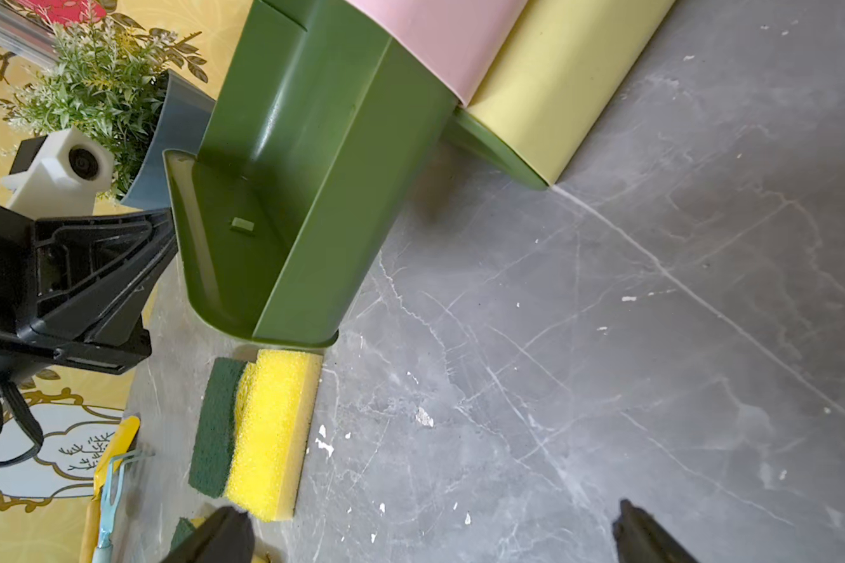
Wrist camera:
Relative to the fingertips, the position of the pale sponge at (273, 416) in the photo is higher.
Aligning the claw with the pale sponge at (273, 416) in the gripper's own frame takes 118 millimeters to the left and 150 millimeters down.
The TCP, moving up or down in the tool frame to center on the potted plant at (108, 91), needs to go 63 millimeters up.
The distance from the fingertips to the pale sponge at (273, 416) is 273 millimeters.
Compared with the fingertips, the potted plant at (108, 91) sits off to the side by 278 millimeters to the left.
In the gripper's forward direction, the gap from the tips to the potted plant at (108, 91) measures 341 millimeters.
